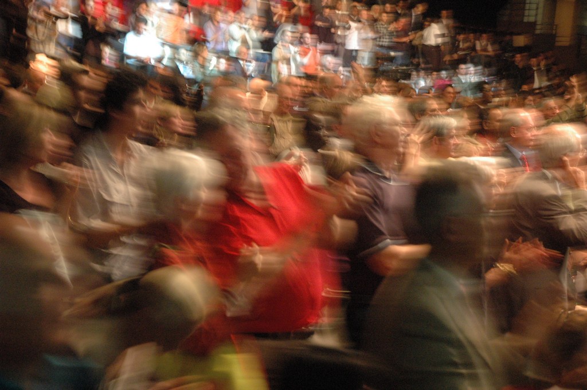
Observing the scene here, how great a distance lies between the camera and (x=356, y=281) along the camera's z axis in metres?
2.44

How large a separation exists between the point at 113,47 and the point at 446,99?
14.8 ft

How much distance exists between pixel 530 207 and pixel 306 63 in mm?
7900

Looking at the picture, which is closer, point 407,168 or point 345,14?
point 407,168

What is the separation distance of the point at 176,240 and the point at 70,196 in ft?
2.36

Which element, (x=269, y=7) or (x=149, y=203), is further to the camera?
(x=269, y=7)

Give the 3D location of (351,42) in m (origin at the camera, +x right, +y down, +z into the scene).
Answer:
(1.08, -2.88, 11.41)

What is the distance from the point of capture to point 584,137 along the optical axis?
11.6 ft

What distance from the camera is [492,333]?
7.39ft

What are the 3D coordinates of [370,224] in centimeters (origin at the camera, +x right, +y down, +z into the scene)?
(29, 11, 230)

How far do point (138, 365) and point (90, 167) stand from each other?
1.19 m

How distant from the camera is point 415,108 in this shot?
488cm

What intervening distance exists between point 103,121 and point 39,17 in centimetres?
432

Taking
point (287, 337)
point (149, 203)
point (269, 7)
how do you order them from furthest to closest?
point (269, 7), point (287, 337), point (149, 203)

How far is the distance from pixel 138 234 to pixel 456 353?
1.08 metres

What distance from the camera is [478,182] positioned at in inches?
65.4

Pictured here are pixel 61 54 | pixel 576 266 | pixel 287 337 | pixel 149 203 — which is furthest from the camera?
pixel 61 54

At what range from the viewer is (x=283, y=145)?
5.02m

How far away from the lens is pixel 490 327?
7.86 ft

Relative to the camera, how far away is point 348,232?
234 centimetres

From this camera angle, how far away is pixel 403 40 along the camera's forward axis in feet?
40.1

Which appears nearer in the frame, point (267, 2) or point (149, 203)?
point (149, 203)

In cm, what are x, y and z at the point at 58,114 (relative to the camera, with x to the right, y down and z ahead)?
(-79, -27, 205)
